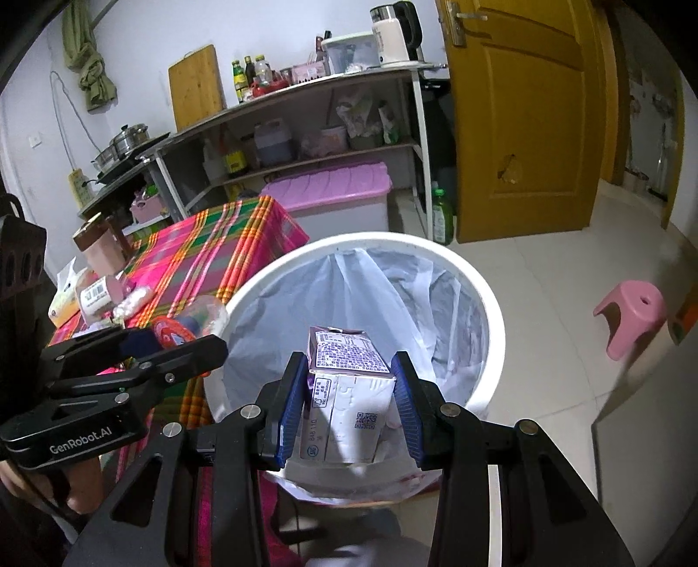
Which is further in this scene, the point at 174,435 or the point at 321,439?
the point at 321,439

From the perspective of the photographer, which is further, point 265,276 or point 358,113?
point 358,113

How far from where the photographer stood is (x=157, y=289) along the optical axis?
12.66 inches

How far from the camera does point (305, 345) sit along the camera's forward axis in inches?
12.03

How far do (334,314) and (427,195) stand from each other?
0.744m

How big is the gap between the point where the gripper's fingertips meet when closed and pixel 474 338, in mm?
128

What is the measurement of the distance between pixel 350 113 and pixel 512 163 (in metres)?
0.658

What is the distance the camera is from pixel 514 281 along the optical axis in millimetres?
853

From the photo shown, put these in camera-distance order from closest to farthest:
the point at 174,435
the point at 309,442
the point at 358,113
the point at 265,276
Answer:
1. the point at 174,435
2. the point at 309,442
3. the point at 265,276
4. the point at 358,113

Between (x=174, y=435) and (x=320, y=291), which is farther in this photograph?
(x=320, y=291)

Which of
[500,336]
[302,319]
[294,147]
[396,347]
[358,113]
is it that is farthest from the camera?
[294,147]

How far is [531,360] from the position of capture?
632mm

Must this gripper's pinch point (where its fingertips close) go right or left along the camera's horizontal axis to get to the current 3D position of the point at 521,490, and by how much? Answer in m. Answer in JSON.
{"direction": "right", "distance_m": 0.045}

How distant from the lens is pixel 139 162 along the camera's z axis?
0.807 metres

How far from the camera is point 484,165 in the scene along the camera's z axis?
811 millimetres

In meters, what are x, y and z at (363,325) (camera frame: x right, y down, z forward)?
(0.019, 0.039, 0.324)

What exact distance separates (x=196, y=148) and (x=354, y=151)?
0.799 meters

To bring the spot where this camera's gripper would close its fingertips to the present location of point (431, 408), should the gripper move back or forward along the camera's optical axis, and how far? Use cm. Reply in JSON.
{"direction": "back", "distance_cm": 4.9}

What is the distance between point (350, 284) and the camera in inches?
11.99

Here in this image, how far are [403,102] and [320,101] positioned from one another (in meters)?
0.385

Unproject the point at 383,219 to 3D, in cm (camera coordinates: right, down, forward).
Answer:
(12.6, -25.8, 91.0)

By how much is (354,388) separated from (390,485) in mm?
70

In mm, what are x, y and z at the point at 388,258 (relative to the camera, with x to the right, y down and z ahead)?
(44, -37, 283)

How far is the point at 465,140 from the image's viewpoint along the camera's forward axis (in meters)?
0.752

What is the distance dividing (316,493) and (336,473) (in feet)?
0.069

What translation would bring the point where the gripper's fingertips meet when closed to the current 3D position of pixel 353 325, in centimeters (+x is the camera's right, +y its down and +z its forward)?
(0.6, 0.2, 19.2)

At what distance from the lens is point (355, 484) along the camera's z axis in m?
0.115
